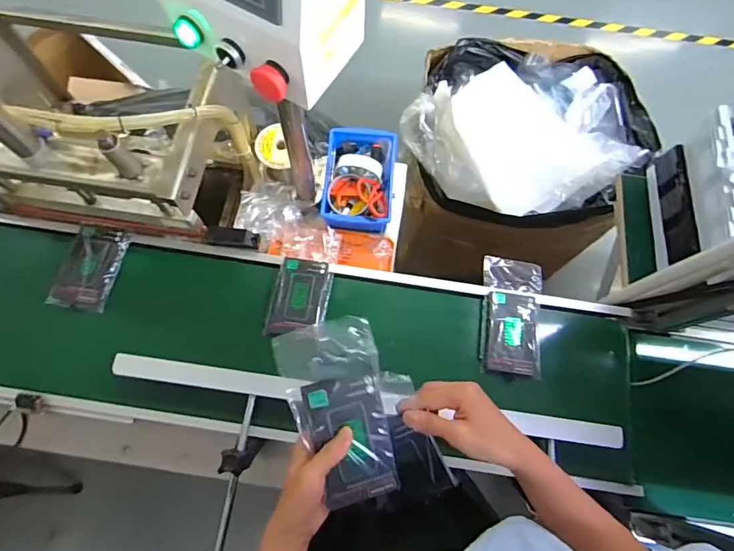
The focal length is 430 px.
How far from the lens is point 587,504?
0.424m

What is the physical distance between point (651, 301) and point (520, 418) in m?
0.353

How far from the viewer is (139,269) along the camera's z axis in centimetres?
78.0

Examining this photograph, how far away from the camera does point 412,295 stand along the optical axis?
796 millimetres

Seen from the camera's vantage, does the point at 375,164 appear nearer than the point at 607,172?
Yes

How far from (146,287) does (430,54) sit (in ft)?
2.994

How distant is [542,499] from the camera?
1.390 feet

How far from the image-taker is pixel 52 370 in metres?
0.966

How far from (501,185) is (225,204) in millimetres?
632

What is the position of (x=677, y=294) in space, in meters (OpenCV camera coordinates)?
(0.529, 0.033, 0.740)

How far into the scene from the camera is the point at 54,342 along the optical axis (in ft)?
3.198

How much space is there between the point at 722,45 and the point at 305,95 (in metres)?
2.356

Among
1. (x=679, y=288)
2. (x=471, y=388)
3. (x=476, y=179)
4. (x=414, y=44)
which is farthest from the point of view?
(x=414, y=44)

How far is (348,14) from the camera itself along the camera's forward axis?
1.483 feet

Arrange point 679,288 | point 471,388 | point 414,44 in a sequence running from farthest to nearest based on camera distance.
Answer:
1. point 414,44
2. point 679,288
3. point 471,388

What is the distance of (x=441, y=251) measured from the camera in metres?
1.218

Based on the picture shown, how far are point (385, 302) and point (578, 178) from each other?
60.9 cm

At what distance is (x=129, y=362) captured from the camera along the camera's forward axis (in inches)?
25.32

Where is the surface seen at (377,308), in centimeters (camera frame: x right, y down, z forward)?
(2.0, 6.3, 82.6)

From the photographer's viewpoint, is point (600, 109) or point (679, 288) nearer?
point (679, 288)

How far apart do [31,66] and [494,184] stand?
0.941 meters

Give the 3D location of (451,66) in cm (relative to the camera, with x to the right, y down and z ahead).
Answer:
(23.0, -56.8, 118.3)
